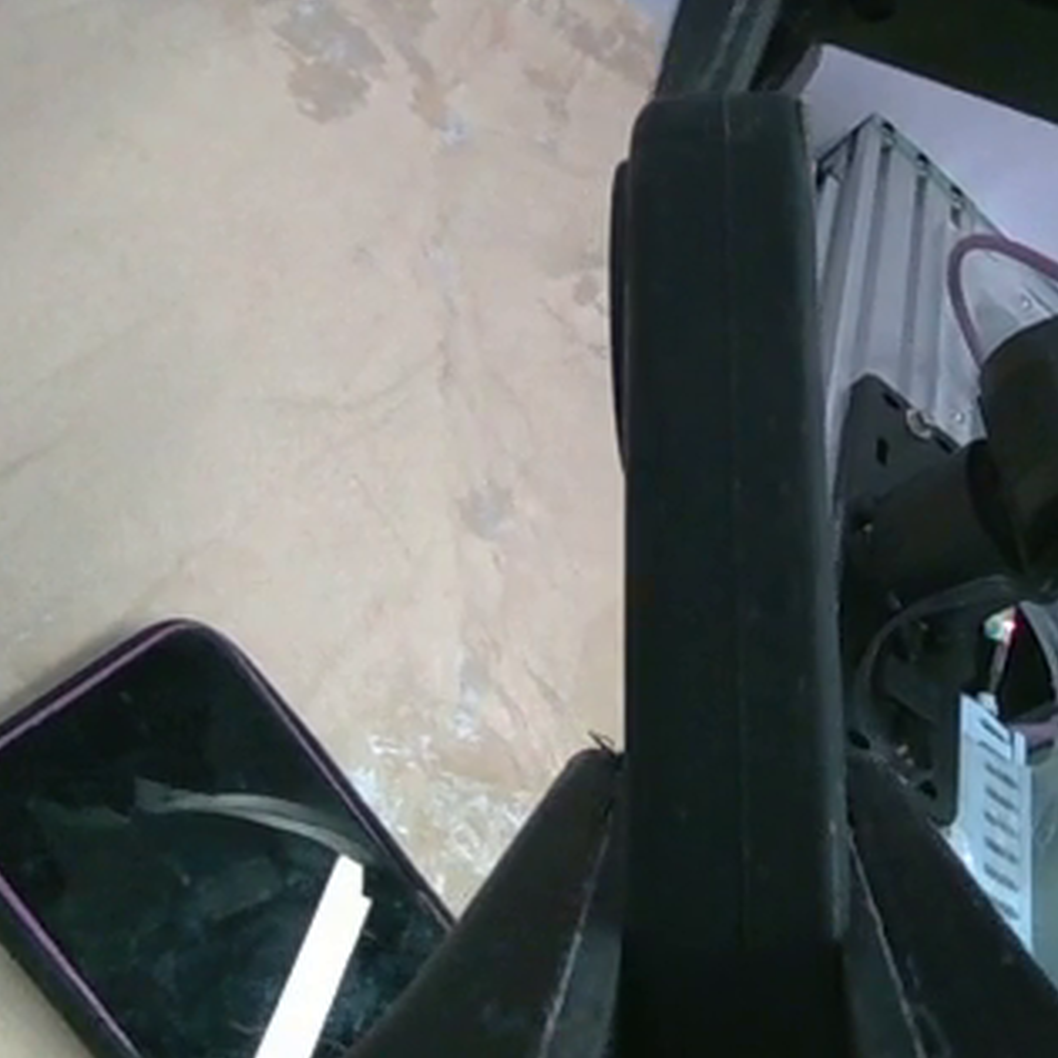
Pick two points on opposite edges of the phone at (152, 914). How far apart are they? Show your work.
Actual span: about 7.4 cm
Edge pixels: (50, 998), (334, 767)
Span in the image = sqrt((334 - 50)^2 + (998 - 767)^2) = 366 px
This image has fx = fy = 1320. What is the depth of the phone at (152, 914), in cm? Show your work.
Distance from the camera = focal length * actual span / span in the image = 1320 * 7.4 / 366 = 26.7 cm
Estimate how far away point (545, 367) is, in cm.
46.4
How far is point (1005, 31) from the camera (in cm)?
18.6
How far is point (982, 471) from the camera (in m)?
0.48
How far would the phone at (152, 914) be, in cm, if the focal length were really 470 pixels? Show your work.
Distance from the camera = focal length * actual span / span in the image = 470 * 7.4 / 366 = 9.5 cm
